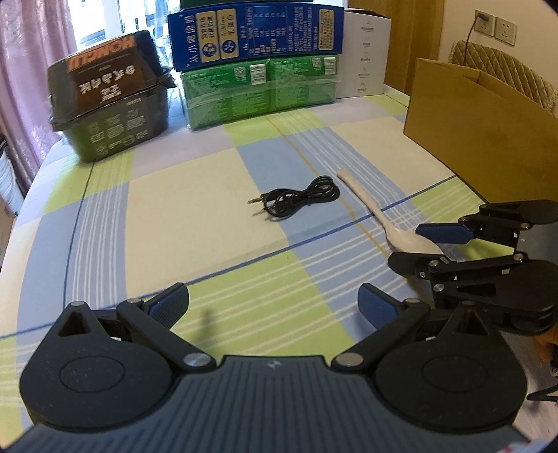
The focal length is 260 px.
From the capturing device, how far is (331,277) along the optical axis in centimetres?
19.6

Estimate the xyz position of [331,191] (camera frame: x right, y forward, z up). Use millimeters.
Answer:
(58, 257, 32)

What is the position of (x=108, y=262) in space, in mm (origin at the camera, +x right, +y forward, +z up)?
(-155, 206, -38)

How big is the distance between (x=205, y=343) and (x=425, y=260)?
0.167m

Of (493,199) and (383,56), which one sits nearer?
(493,199)

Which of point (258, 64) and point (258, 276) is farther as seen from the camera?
point (258, 64)

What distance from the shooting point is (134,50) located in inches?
10.14

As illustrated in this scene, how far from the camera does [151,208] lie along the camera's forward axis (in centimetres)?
25.4

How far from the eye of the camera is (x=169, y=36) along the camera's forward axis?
0.260 metres

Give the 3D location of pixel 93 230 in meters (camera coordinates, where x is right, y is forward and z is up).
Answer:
(-0.195, 0.234, -0.008)

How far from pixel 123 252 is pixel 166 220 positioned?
54mm

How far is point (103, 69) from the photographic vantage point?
0.806 ft

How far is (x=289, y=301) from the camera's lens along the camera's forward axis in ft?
0.605

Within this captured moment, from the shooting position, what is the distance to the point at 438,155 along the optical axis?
0.309 metres

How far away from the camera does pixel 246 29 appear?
0.293 m

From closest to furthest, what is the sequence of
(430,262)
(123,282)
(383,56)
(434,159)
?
(430,262), (123,282), (434,159), (383,56)

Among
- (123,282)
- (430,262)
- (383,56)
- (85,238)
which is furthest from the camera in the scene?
(383,56)

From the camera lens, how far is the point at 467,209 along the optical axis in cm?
24.4

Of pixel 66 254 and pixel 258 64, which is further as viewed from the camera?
pixel 258 64

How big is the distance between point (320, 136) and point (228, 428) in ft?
1.177

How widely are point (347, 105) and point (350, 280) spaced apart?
362mm

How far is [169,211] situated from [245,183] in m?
0.087

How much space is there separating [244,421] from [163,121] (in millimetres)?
417
